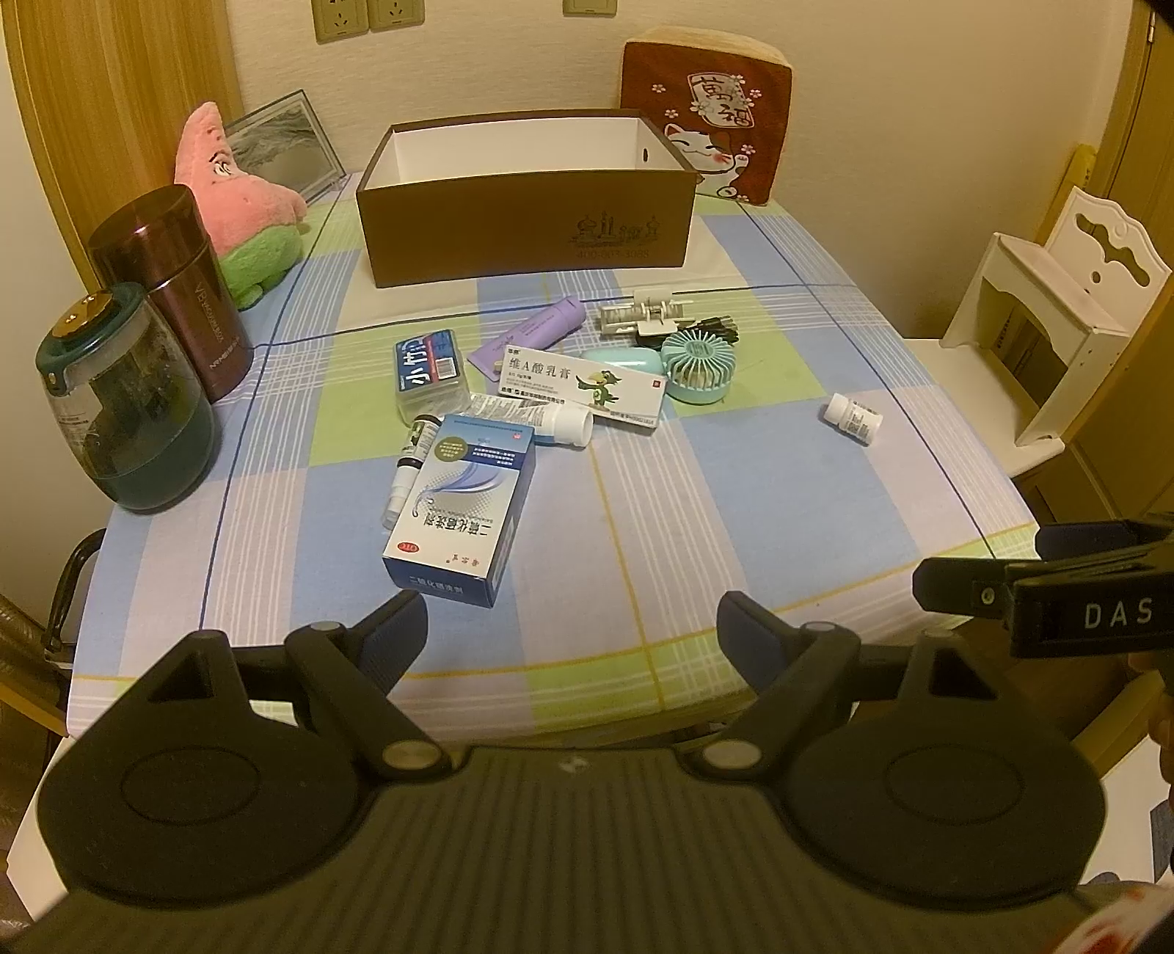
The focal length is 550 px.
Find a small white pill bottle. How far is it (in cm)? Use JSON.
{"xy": [852, 418], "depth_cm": 40.6}
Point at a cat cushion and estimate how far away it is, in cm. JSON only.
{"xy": [704, 119], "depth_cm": 62.2}
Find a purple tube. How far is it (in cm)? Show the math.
Position in the image: (542, 329)
Opposite edges: (478, 370), (582, 304)
Span in the image = sqrt((582 - 478)^2 + (370 - 304)^2) = 123 px
True span ≈ 11.2 cm
Distance from the camera = focal length * true span / span in the image = 550 * 11.2 / 123 = 50.1 cm
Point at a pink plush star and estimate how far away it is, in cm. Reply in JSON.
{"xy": [235, 199], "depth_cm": 45.0}
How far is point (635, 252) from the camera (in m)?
0.557
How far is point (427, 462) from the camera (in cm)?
34.5
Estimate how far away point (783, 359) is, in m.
0.484
